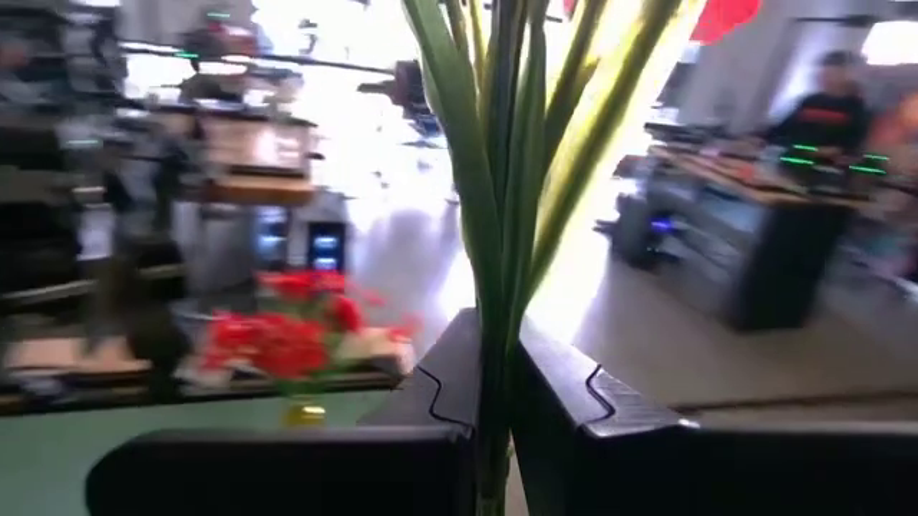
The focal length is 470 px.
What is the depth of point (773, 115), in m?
3.360
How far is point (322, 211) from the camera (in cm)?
241.7
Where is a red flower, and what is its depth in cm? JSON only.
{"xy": [346, 313], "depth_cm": 56.8}
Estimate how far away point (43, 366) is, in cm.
74.4
